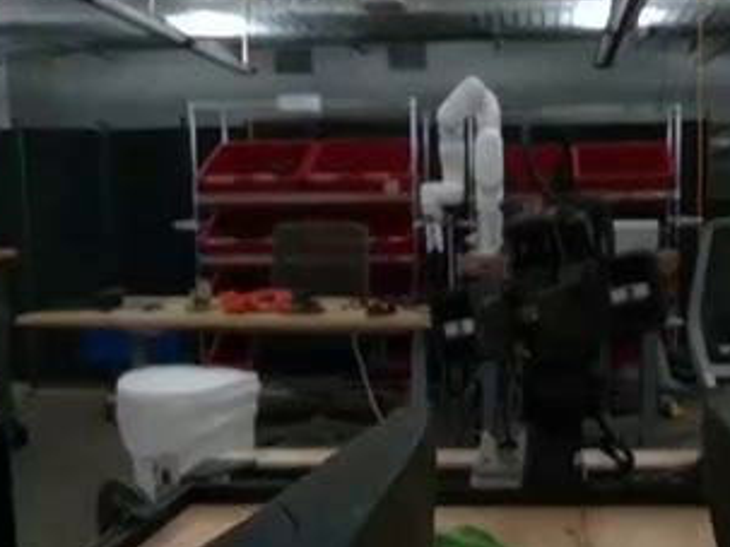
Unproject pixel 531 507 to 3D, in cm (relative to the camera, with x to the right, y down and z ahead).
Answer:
(16.1, 22.7, 73.5)

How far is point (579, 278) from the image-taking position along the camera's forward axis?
566 millimetres

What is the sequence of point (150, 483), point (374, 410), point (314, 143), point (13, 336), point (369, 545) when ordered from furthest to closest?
1. point (13, 336)
2. point (314, 143)
3. point (374, 410)
4. point (150, 483)
5. point (369, 545)

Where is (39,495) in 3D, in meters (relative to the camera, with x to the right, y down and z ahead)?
(-1.207, 0.844, 3.172)

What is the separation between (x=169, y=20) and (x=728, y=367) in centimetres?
377.4

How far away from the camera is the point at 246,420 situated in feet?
8.547

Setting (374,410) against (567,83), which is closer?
(374,410)

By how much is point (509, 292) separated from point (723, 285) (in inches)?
101.53

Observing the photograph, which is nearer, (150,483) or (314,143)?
(150,483)

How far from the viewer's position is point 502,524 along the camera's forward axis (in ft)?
2.279

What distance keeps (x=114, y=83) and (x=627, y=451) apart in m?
4.880

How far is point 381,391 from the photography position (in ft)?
10.887

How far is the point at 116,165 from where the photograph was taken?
455.7cm

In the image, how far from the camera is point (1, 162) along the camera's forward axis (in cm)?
475.2

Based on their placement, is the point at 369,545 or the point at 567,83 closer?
the point at 369,545

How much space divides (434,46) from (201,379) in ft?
10.352

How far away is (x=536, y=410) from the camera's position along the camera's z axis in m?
0.736

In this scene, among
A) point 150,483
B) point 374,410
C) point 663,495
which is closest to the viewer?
point 663,495

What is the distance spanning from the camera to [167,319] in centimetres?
308.6

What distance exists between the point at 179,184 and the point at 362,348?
1.707m

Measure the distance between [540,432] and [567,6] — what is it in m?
4.238

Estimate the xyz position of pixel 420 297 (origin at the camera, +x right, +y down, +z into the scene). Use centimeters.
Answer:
(24.1, 10.2, 328.0)

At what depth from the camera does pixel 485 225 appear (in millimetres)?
2622
